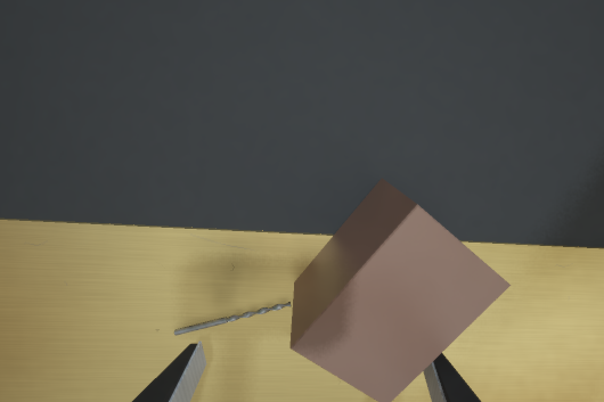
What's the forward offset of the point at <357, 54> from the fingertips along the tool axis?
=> 4.7cm.
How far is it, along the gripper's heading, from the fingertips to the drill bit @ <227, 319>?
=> 2.2cm.
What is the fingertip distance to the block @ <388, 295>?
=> 5.3cm.
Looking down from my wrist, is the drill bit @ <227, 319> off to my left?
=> Yes.
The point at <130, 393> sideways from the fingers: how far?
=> Left by 9.8cm.
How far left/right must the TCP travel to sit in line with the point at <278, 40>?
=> Left by 1.2cm.
